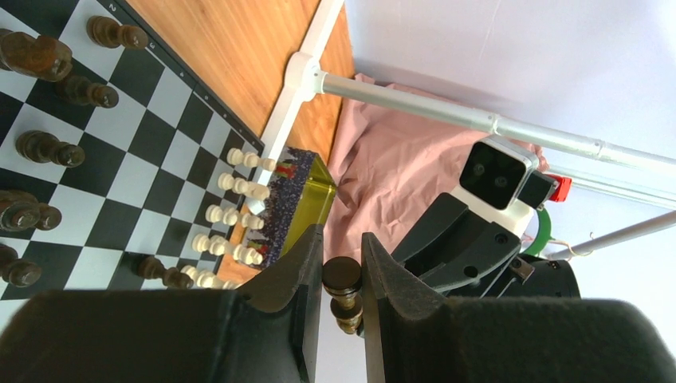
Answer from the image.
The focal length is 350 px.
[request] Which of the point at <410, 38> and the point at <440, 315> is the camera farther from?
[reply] The more distant is the point at <410, 38>.
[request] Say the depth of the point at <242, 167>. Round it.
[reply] Somewhere near 0.36 metres.
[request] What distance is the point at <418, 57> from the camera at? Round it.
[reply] Looks like 0.66 metres.
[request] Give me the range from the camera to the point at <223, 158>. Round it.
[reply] 0.32 metres.
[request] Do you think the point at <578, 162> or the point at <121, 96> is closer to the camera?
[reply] The point at <121, 96>.
